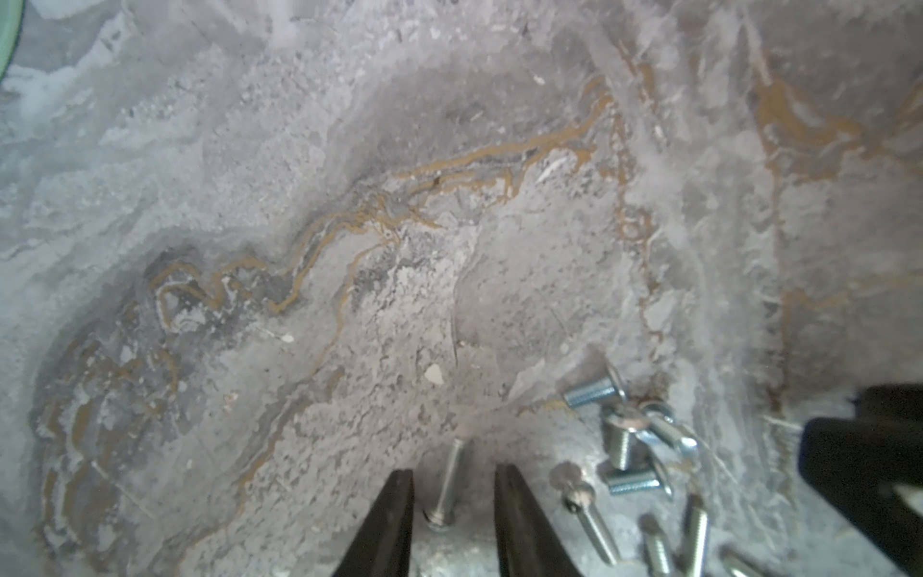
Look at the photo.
On the wrist cam picture, the screw at [440, 518] is away from where the fingers aim, vertically, by 0.3 inches down.
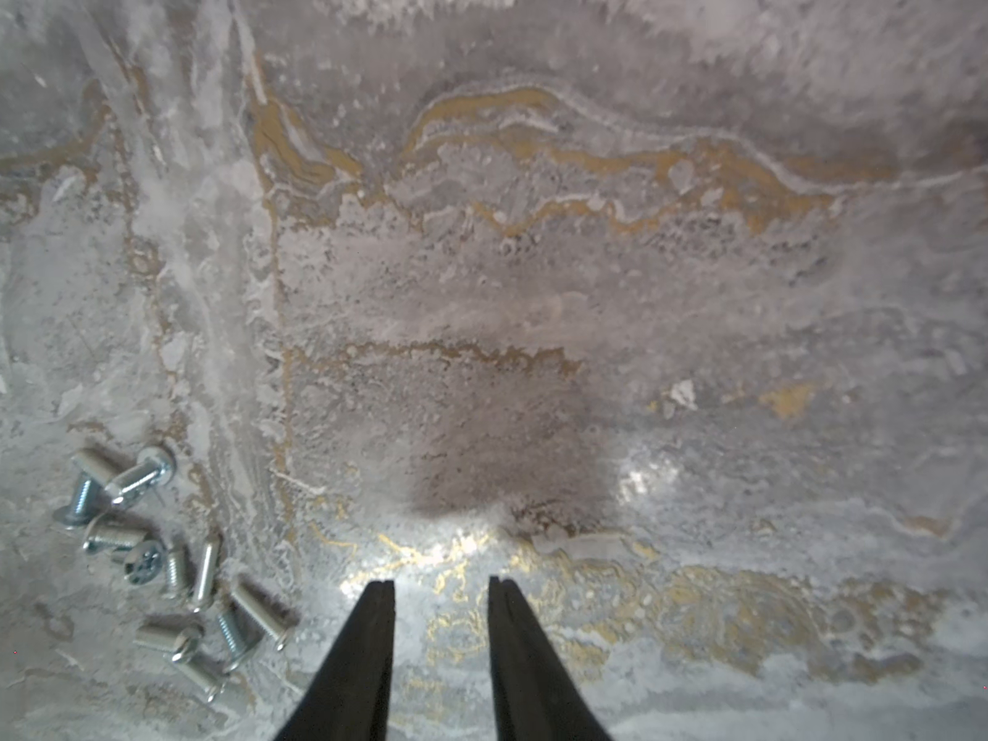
On the wrist cam picture, the small silvery screw at [178, 644] is away from where the fingers aim, vertically, by 2.2 inches down.
